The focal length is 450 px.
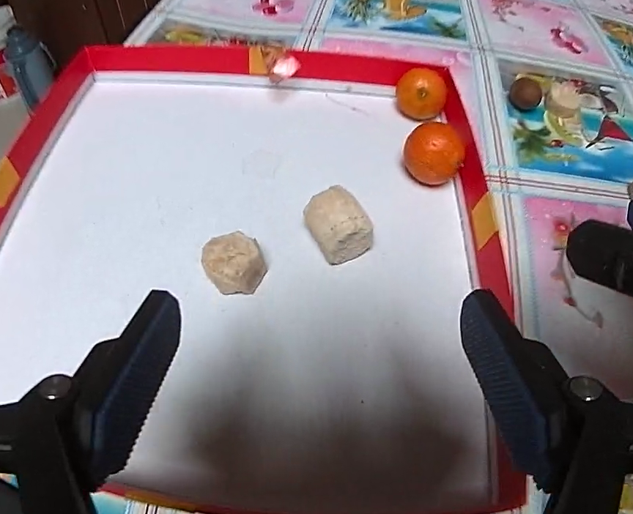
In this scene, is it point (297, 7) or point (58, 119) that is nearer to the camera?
point (58, 119)

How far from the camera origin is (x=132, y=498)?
0.440ft

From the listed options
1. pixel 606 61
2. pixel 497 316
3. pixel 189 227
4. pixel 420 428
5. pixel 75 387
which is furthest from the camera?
pixel 606 61

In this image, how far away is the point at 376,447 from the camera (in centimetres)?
16.7

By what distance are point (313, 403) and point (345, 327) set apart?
0.121 ft

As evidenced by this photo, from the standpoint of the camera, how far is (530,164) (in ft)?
0.84

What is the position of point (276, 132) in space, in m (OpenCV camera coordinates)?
(-0.024, -0.073, 0.259)

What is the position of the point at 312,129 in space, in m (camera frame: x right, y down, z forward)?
(-0.002, -0.076, 0.263)

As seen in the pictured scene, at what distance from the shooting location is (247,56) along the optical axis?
0.27m

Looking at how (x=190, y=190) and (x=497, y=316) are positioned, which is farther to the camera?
(x=190, y=190)

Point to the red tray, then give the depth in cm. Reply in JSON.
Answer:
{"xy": [485, 233], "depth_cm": 20.3}

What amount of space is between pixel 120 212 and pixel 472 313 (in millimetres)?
185

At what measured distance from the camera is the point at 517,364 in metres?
0.09

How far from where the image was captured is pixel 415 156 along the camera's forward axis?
0.23m

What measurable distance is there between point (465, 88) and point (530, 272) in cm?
15.3

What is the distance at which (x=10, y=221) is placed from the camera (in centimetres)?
21.2

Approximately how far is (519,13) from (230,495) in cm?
45.7

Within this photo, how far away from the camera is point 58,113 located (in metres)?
0.24
